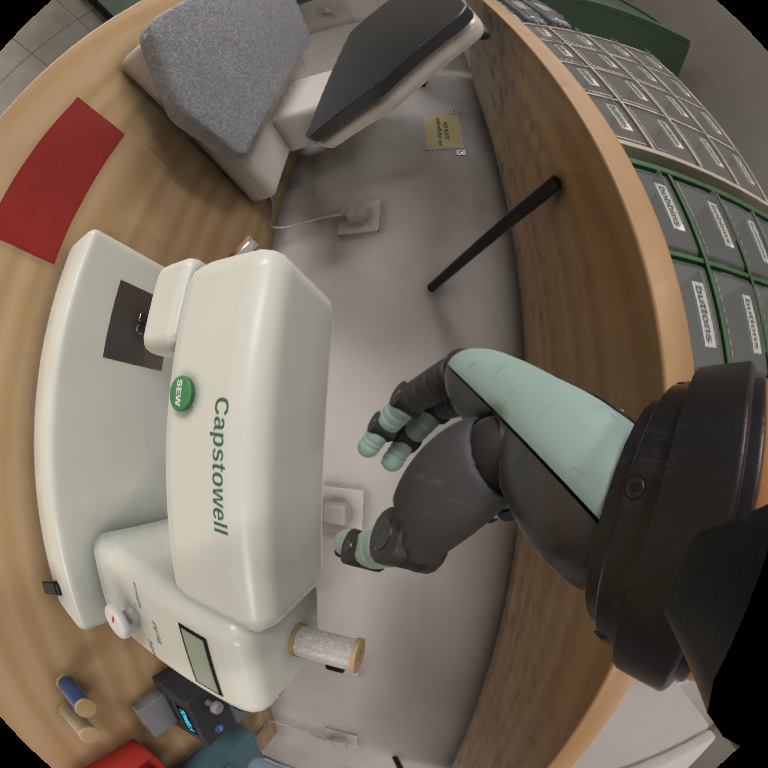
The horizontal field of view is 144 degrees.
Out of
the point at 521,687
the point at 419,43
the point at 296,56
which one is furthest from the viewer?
the point at 296,56

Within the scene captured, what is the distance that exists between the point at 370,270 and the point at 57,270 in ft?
1.602

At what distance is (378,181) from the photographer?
561mm

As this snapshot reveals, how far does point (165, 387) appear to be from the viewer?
0.942 ft

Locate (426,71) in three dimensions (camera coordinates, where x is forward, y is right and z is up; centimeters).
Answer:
(20.6, 4.6, 34.0)

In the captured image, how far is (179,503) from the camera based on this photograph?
152 mm

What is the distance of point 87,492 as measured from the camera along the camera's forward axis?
0.176 m

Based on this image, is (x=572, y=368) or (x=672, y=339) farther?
(x=572, y=368)

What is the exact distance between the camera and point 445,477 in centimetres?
7.5

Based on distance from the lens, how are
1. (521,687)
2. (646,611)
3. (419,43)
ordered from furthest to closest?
(521,687), (419,43), (646,611)

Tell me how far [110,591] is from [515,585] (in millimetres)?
507

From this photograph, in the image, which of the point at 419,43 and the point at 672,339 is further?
the point at 419,43

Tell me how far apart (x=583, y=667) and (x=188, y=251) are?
64.8cm

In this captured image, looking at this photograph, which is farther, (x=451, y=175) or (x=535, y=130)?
(x=451, y=175)

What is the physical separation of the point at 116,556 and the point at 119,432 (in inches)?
4.82

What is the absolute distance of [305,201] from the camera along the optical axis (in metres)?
0.596

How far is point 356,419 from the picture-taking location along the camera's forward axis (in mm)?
498

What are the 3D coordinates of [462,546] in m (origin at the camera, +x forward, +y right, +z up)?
(0.430, 0.125, -0.259)

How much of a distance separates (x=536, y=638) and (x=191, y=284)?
0.457m

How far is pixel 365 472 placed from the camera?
0.482 meters

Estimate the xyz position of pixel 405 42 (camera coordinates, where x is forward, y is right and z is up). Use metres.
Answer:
(0.195, 0.025, 0.400)

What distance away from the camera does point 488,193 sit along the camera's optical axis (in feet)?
1.648

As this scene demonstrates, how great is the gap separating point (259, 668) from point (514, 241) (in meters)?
0.641
